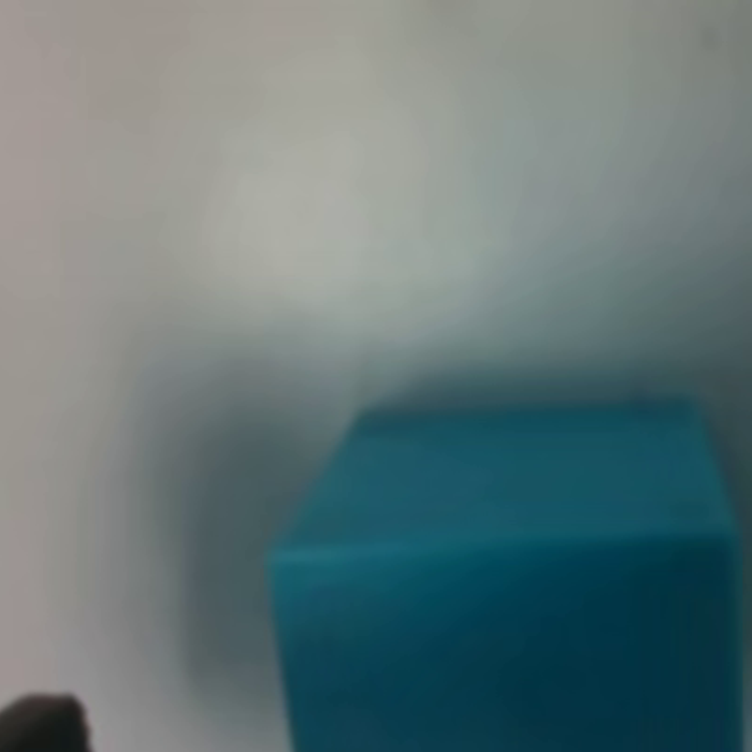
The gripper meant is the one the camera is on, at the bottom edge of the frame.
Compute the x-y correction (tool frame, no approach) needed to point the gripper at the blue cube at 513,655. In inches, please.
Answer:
left 0.1 inches and up 0.7 inches
